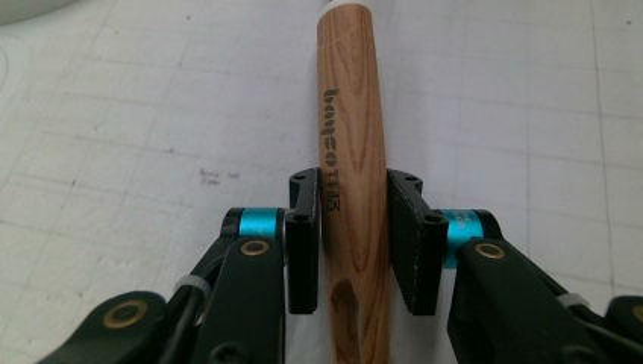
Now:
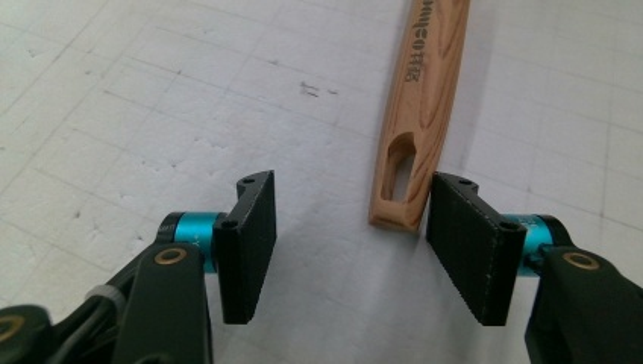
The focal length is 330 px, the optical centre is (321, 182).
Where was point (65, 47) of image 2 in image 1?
out of view
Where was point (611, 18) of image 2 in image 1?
[521, 25]
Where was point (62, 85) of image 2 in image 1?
out of view
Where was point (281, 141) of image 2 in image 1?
[186, 245]
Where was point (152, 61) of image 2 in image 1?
[44, 174]
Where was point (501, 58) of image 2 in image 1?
[408, 96]
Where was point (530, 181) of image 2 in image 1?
hidden
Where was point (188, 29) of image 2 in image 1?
[78, 128]
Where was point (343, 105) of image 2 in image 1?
[246, 188]
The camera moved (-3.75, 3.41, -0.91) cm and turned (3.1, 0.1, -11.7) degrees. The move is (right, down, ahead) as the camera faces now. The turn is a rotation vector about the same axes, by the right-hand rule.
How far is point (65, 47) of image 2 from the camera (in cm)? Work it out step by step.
In image 1: out of view, so can't triangulate
Depth by eye ≈ 14.8 cm
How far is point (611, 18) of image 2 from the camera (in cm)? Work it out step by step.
In image 1: (521, 25)
Lens distortion: small
With the camera's turn undone = (521, 25) rotated by (-3.1, -0.1, 11.7) degrees = (541, 89)
Shift in y = 89 − 18 = 71 px
Pixels from centre = 89 − 182 = -93 px
Depth = (focal length × move down − pixels from centre × move ahead) / shift = (330 × 3.41 − (-93) × (-0.91)) / 71 = (1125.3 − 84.63) / 71 = 1040.67 / 71 = 14.7 cm
